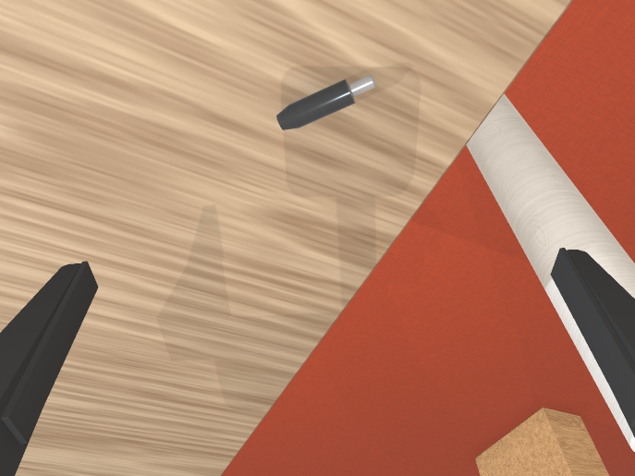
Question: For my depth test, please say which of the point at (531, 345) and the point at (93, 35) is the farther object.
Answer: the point at (531, 345)

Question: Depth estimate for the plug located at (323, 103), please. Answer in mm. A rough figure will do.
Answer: 214 mm

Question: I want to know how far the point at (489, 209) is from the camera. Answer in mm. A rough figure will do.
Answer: 1219 mm

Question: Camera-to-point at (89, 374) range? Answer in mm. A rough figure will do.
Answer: 345 mm

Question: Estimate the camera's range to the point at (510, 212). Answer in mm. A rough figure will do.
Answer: 635 mm

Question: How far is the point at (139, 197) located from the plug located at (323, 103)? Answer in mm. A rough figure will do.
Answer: 105 mm

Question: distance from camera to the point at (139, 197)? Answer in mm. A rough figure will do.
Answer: 253 mm

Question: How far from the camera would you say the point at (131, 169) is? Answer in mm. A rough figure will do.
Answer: 242 mm

